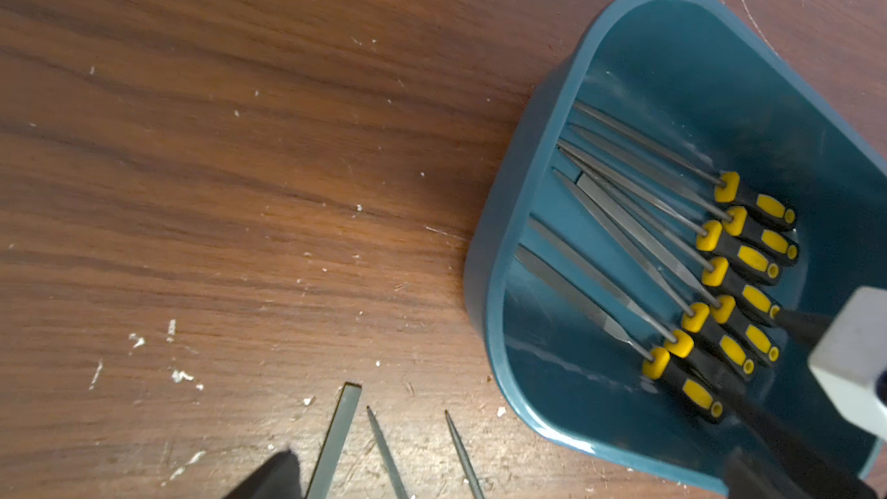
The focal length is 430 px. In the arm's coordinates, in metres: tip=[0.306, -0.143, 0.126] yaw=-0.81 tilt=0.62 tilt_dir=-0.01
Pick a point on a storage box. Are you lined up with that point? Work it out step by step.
Storage box: at (692, 62)
Where the gripper would land if lowered straight down: (398, 325)
Offset right in the picture ≈ 0.125 m
Offset up in the picture ≈ 0.110 m
Picture right, in the arm's axes = (cos(yaw), sin(yaw)) = (cos(-0.81), sin(-0.81)) = (0.689, -0.724)
Picture up, in the arm's axes = (-sin(yaw), cos(yaw)) = (0.724, 0.689)
Move = offset right · picture right + offset up · picture up = 0.125 · (0.689, -0.724) + 0.110 · (0.724, 0.689) = (0.166, -0.015) m
Goal = tip + move = (0.306, -0.143) + (0.166, -0.015) = (0.472, -0.158) m
Distance to move = √(0.166² + (-0.015)²) = 0.167 m
Lined up (within 0.02 m)? 0.167 ≥ 0.02, so no
